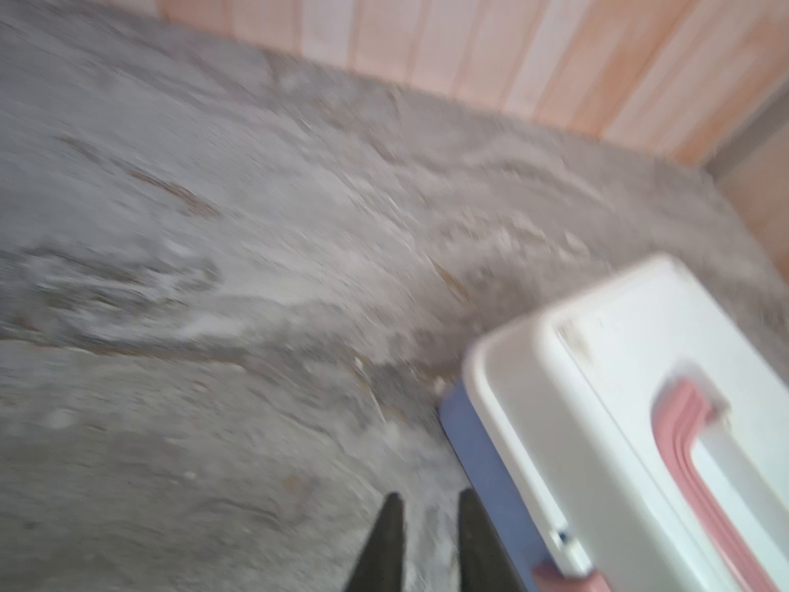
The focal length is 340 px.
the handle @ [682, 412] ahead of fingertips along the approach axis: 6 cm.
the handle @ [682, 412] side relative to gripper (left/right): Right.
